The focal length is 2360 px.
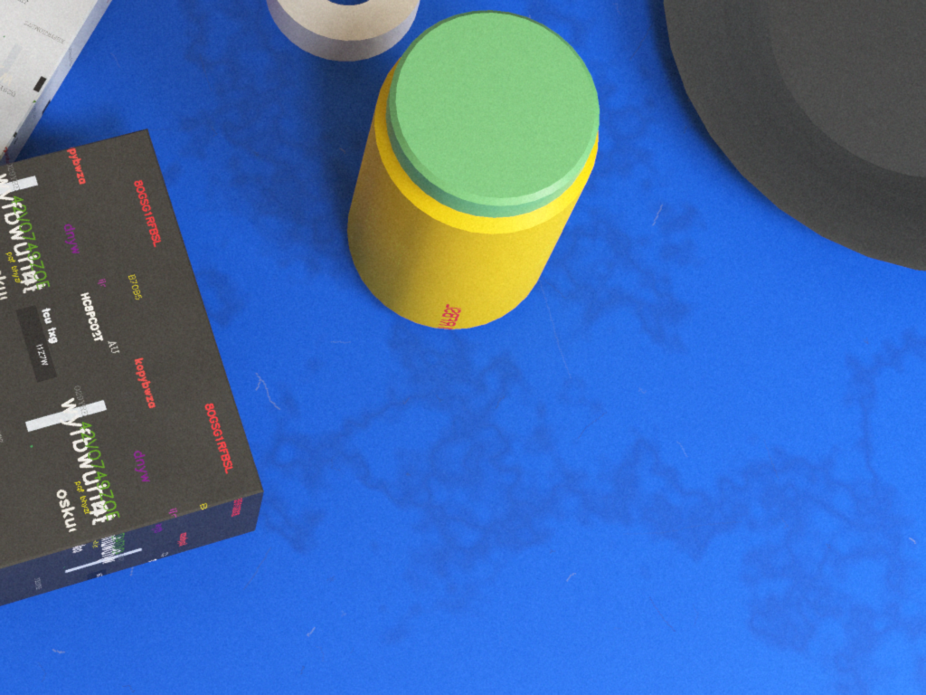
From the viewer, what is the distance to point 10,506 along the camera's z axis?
0.798 metres

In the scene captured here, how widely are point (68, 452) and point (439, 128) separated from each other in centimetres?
16.9

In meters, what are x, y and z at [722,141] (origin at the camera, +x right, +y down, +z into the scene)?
(0.101, -0.080, 0.917)

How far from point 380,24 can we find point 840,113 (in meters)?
0.190

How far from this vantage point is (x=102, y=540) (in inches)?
31.58

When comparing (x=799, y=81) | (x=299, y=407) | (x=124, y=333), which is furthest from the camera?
(x=799, y=81)

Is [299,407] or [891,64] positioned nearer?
[299,407]

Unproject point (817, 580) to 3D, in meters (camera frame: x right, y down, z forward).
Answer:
(0.134, 0.088, 0.891)

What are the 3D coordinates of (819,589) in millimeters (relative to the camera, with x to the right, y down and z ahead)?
(135, 91, 890)

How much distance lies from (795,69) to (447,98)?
0.708 ft

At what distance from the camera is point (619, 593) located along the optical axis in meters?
0.879

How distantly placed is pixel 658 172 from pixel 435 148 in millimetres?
174

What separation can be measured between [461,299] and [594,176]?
0.325 feet

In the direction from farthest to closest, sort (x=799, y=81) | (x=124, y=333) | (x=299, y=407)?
(x=799, y=81) > (x=299, y=407) > (x=124, y=333)

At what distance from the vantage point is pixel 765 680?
87.6cm

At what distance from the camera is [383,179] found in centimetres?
80.9

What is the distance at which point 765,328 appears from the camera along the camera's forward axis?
92.0 cm

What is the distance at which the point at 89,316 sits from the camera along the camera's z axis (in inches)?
32.38

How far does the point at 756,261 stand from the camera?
92.8 cm

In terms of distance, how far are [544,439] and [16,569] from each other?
209 mm

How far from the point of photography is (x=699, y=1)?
3.087ft
